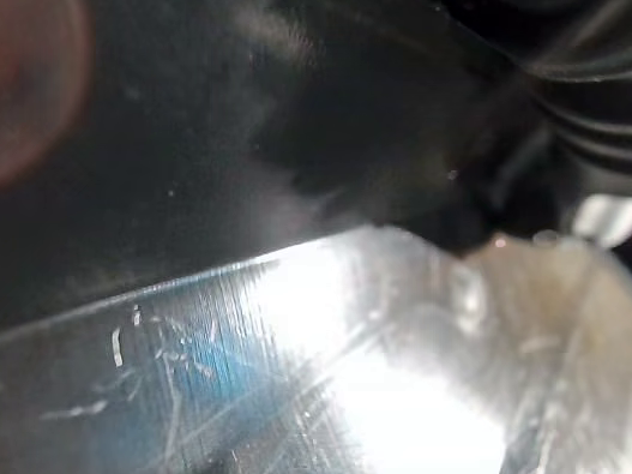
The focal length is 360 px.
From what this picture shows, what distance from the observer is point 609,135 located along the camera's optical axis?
0.107m

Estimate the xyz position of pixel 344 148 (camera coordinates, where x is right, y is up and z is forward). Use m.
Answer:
(0.009, 0.026, 0.111)

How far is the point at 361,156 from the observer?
11.4cm

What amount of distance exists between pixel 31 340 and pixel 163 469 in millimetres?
42

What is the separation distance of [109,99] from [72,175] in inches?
0.73

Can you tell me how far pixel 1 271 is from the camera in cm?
8.0

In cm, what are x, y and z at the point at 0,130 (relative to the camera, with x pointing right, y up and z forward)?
(-6.1, 2.0, 7.5)

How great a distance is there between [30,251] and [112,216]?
1.7cm

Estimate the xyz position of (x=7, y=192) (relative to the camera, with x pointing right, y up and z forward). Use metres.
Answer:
(-0.062, 0.009, 0.077)

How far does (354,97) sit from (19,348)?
0.102 m

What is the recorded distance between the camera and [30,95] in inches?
2.99

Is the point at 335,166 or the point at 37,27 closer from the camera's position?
the point at 37,27

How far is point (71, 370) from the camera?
0.086m

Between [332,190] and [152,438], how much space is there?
0.082 metres

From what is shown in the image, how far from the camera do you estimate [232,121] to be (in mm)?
93

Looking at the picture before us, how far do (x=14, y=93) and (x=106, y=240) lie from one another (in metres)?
0.033

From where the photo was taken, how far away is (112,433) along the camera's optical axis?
0.083m

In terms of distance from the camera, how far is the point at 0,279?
80mm

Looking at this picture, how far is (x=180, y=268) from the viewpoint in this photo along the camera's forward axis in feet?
0.332
